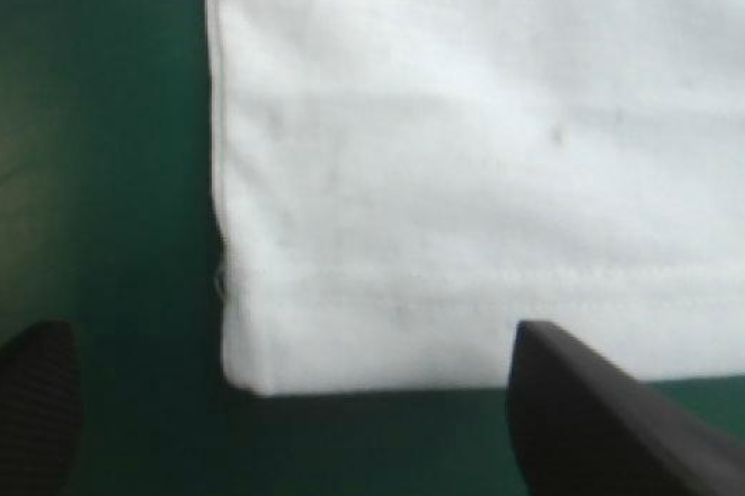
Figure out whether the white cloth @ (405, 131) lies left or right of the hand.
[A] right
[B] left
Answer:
A
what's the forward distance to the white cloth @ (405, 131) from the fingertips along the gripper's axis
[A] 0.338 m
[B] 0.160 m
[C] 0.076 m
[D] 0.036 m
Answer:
D
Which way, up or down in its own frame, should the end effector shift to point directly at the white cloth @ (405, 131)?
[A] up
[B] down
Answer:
A
